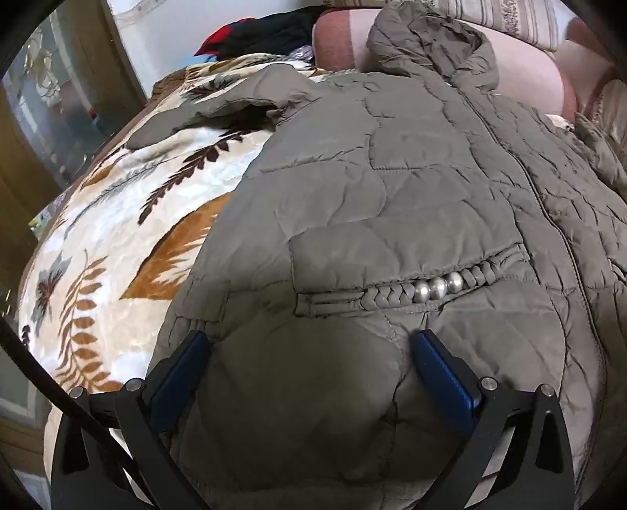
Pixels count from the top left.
Farther one, point column 488, row 336 or point column 341, row 88? Answer in JSON.
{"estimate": "point column 341, row 88"}
How distant is point column 488, row 336 from point column 289, row 79? Use cm. Answer in JSON.
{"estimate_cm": 30.3}
In this image, which is closer: point column 260, row 417 or point column 424, row 190? Answer in JSON.
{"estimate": "point column 260, row 417"}
Compare the depth of point column 338, row 165 and point column 344, row 265. Which is farther? Answer in JSON.
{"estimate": "point column 338, row 165"}
What's the range from the camera to point column 289, row 79? Use cm. Answer in JSON.
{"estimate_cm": 22.3}
I'm wondering how far point column 344, row 265 is from point column 341, row 88. Use cm. Answer in JSON.
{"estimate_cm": 28.4}
